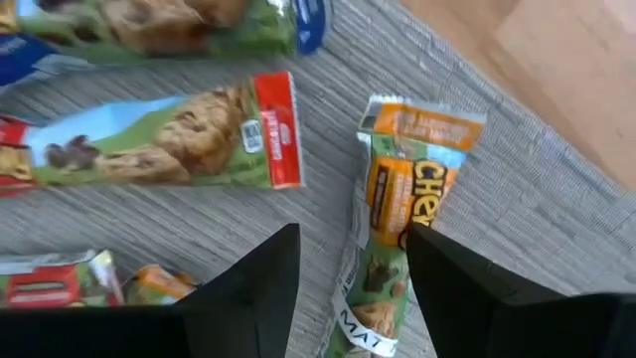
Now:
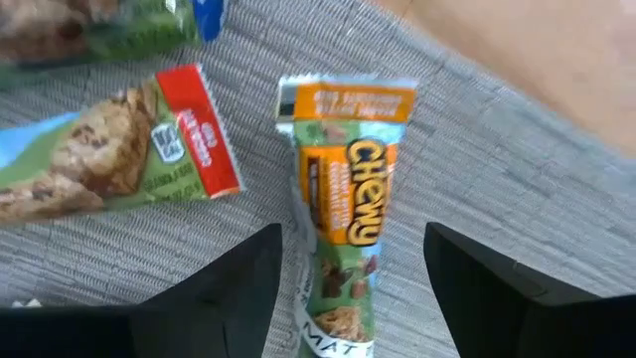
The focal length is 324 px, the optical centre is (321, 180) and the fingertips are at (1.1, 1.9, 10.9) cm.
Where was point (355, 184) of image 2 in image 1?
[414, 196]
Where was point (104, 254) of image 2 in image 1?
[168, 221]
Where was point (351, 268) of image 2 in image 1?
[396, 269]
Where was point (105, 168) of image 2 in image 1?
[199, 150]
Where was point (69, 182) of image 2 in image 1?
[168, 157]
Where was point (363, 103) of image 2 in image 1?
[434, 128]
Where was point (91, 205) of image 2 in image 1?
[180, 179]
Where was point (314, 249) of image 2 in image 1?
[364, 246]
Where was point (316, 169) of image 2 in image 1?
[384, 177]
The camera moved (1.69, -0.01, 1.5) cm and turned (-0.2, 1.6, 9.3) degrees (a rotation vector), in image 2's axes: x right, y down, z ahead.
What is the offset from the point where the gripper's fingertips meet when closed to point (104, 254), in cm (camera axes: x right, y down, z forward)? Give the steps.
In image 1: (168, 221)
Lens distortion: small
Corrected for the turn = (168, 221) rotated by (0.2, -1.6, -9.3) degrees = (166, 246)
Disparity in x = 166 − 104 = 62 px
Pixels from centre = 166 − 321 = -155 px
Depth = (focal length × move right − pixels from centre × move ahead) / disparity = (324 × 1.69 − (-155) × 1.5) / 62 = (547.56 − (-232.5)) / 62 = 780.06 / 62 = 12.6 cm
Right of the camera = (x − centre x) × depth / focal length = (104 − 321) × 12.6 / 324 = -8.4 cm
Down from the camera = (y − centre y) × depth / focal length = (254 − 180) × 12.6 / 324 = 2.9 cm
From the fingertips = (right, down, depth) − fingertips = (-8.4, 2.9, 12.6) − (1.1, 1.9, 10.9) = (-9.5, 1.0, 1.7) cm
Would the fingertips close on that exact spot? no
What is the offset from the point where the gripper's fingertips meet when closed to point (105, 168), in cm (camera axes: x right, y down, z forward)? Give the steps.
In image 1: (199, 150)
Lens distortion: small
Corrected for the turn = (199, 150) rotated by (0.2, -1.6, -9.3) degrees = (185, 170)
Disparity in x = 185 − 105 = 80 px
Pixels from centre = 185 − 321 = -136 px
Depth = (focal length × move right − pixels from centre × move ahead) / disparity = (324 × 1.69 − (-136) × 1.5) / 80 = (547.56 − (-204)) / 80 = 751.56 / 80 = 9.4 cm
Right of the camera = (x − centre x) × depth / focal length = (105 − 321) × 9.4 / 324 = -6.3 cm
Down from the camera = (y − centre y) × depth / focal length = (168 − 180) × 9.4 / 324 = -0.3 cm
From the fingertips = (right, down, depth) − fingertips = (-6.3, -0.3, 9.4) − (1.1, 1.9, 10.9) = (-7.4, -2.2, -1.5) cm
Would the fingertips close on that exact spot? no
